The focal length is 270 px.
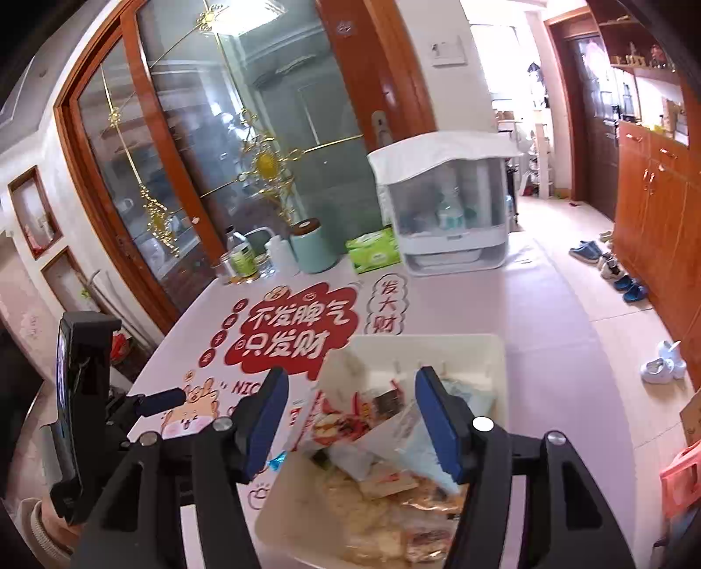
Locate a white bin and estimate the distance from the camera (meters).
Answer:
(481, 345), 0.331 meters

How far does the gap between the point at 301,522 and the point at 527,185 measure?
3.417m

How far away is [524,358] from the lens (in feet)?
1.180

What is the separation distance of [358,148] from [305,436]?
66.2 centimetres

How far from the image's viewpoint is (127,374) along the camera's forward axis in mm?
1202

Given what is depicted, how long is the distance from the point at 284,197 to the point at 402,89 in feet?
1.510

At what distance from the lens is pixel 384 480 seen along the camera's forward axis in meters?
0.241

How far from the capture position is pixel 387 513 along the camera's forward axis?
217mm

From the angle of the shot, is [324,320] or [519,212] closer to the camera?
[324,320]

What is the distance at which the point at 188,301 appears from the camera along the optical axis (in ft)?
4.976

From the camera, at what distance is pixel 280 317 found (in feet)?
2.100

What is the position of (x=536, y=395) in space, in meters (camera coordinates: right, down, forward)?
(0.270, 0.138, 0.306)

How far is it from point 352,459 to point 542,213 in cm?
276.4

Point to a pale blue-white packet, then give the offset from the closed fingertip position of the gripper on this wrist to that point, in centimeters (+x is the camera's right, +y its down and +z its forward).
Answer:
(421,451), offset (7.2, 12.2, 11.3)

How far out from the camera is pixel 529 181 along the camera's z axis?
7.785ft

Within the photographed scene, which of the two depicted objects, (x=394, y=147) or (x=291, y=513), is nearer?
(x=291, y=513)

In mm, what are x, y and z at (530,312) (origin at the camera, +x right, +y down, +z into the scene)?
(336, 22, 421)

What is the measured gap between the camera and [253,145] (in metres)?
0.650

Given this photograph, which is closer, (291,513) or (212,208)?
(291,513)
